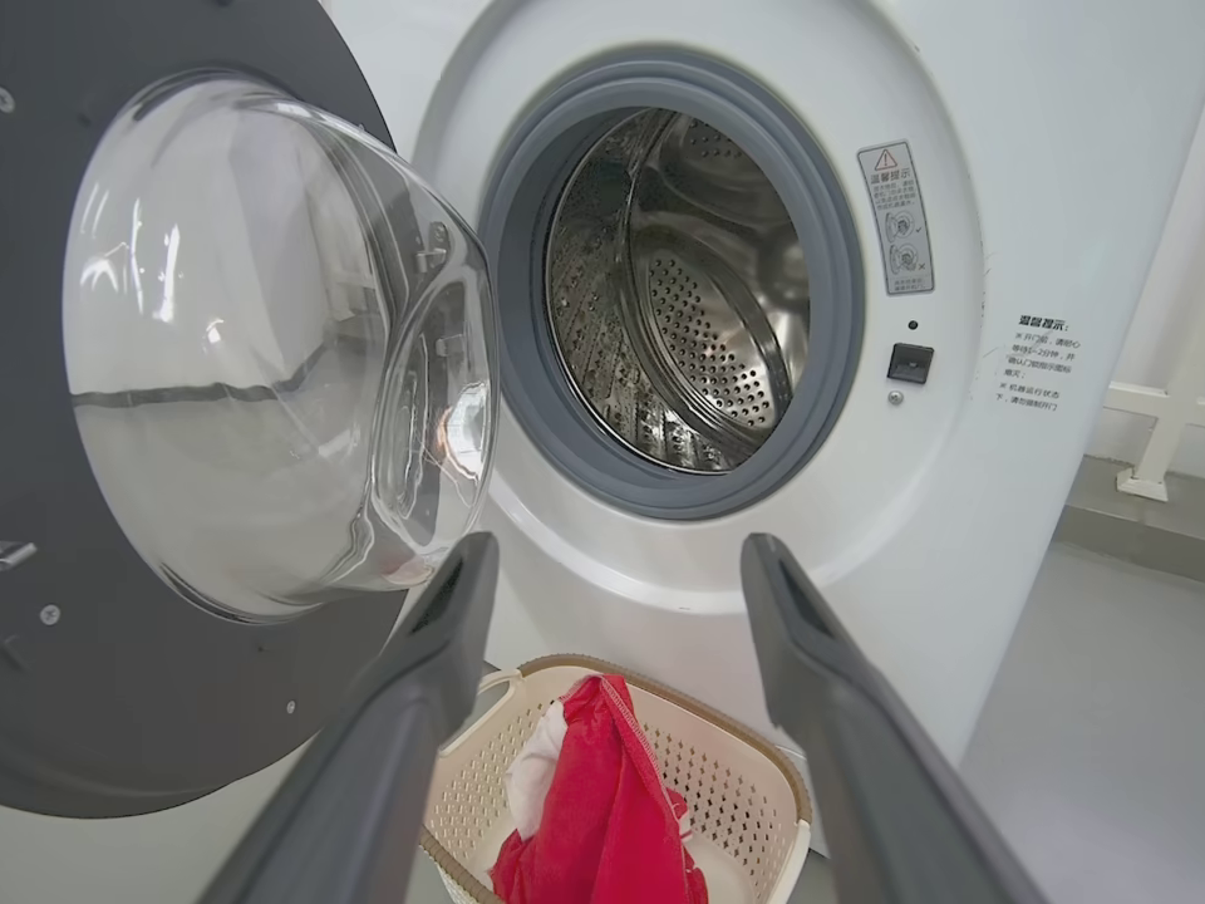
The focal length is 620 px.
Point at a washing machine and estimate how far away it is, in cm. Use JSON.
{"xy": [1053, 165], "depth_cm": 27.7}
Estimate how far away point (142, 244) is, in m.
0.236
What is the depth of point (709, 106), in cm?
37.1
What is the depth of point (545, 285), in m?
0.588
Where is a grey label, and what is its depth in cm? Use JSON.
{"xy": [896, 217], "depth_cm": 33.8}
